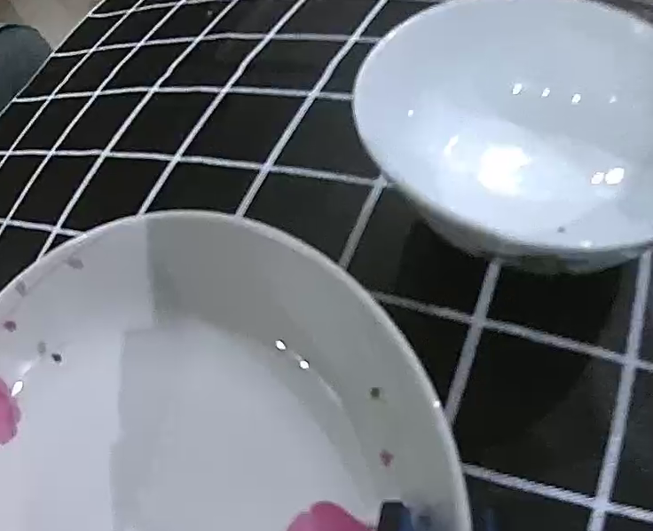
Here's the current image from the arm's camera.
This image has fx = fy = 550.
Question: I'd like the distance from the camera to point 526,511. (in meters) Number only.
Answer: 0.137

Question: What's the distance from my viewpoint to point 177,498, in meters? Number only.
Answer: 0.152

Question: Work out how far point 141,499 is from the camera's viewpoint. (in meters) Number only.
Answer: 0.155

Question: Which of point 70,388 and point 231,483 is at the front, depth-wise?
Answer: point 231,483

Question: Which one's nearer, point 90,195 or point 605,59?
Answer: point 605,59

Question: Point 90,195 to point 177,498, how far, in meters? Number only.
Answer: 0.167

